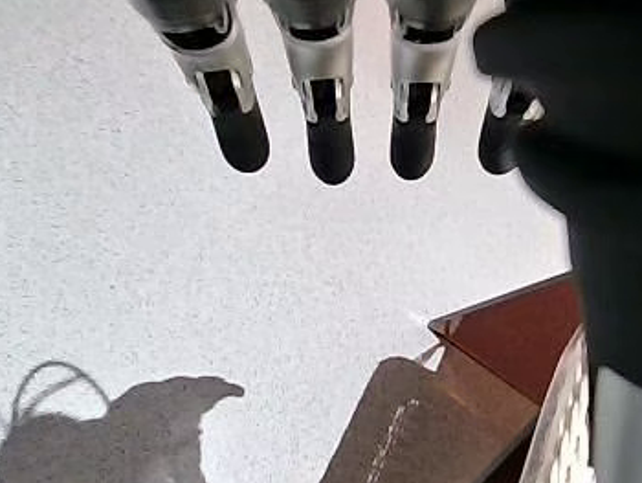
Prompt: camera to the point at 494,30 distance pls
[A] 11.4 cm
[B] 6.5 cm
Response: [B] 6.5 cm

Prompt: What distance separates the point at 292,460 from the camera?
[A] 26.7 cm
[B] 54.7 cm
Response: [B] 54.7 cm

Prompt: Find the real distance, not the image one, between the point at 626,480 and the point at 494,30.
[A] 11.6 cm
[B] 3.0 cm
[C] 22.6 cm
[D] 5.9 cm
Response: [D] 5.9 cm

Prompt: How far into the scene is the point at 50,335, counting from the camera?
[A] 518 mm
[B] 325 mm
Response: [A] 518 mm

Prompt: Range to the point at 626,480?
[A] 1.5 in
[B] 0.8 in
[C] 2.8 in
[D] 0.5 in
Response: [C] 2.8 in

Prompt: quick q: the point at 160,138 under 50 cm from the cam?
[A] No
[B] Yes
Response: [A] No

